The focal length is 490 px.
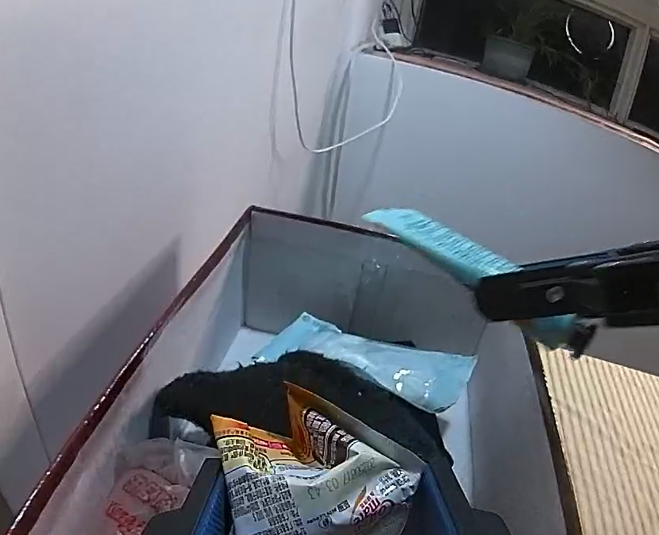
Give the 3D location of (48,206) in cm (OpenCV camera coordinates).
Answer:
(-11.9, -3.0, 18.3)

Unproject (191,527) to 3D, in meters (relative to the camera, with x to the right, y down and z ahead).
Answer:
(-0.026, 0.048, 0.079)

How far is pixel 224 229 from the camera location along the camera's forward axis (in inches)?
16.30

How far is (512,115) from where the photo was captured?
65.6cm

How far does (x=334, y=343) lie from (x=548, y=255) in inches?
21.52

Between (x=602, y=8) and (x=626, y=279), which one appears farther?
(x=602, y=8)

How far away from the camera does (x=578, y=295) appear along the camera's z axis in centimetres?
13.5

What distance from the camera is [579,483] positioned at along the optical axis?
0.282 metres

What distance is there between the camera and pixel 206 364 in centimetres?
30.5

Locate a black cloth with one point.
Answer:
(337,389)

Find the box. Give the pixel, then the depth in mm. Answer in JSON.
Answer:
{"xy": [257, 230], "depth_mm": 341}

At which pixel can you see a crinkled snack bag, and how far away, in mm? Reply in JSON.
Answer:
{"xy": [305, 516], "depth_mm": 96}

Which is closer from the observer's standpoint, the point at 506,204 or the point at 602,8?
the point at 506,204

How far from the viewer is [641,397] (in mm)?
380

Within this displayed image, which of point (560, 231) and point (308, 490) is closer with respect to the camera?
point (308, 490)

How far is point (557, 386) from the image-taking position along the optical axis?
374 mm

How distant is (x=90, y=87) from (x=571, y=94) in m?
1.315

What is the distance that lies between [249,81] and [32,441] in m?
0.303

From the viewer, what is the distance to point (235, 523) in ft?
0.315

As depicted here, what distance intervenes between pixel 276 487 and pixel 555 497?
0.406 ft
